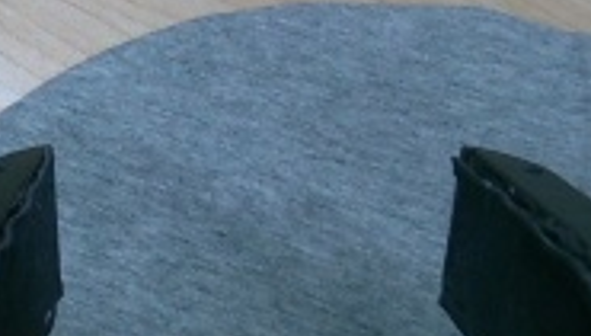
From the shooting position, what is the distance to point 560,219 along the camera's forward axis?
0.082m

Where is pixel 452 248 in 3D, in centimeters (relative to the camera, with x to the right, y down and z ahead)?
(2.2, 1.1, 10.3)

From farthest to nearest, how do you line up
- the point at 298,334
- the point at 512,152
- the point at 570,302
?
the point at 512,152
the point at 298,334
the point at 570,302

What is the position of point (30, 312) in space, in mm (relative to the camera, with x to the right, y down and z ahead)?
(-32, 18, 81)

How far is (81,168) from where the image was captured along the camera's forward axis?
0.129 meters

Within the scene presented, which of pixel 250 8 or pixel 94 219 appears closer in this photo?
pixel 94 219

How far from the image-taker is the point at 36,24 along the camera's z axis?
14.7cm

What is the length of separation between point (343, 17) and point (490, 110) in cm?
3.6

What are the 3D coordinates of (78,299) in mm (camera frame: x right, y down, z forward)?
(-39, 23, 120)

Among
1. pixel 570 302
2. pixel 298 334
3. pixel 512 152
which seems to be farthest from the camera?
pixel 512 152

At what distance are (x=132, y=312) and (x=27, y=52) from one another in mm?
63

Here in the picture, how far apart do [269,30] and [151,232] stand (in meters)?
0.050

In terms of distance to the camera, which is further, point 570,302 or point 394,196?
point 394,196

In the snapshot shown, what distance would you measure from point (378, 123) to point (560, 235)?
0.213 ft

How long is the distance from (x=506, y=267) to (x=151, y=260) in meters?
0.063

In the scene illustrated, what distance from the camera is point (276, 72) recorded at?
0.143 meters

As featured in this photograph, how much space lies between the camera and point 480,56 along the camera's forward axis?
0.498 feet

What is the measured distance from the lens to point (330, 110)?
0.142 metres

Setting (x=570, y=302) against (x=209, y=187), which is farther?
(x=209, y=187)

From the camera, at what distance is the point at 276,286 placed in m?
0.126

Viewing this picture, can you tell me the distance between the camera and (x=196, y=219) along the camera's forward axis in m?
0.128

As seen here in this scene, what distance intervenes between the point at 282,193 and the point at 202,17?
0.139ft

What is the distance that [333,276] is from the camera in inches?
5.02
